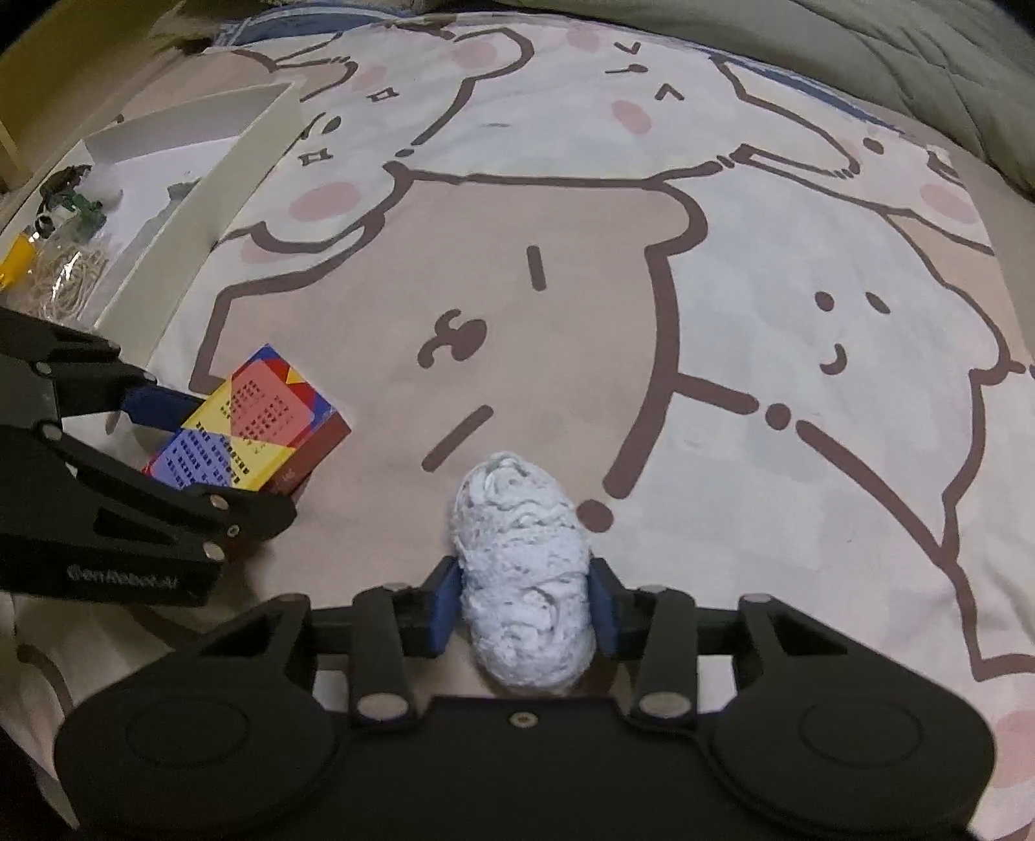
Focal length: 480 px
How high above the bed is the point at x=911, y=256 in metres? 0.000 m
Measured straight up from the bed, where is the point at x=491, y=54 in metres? 0.018 m
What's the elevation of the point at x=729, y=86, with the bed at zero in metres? 0.017 m
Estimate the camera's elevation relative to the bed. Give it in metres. 0.175 m
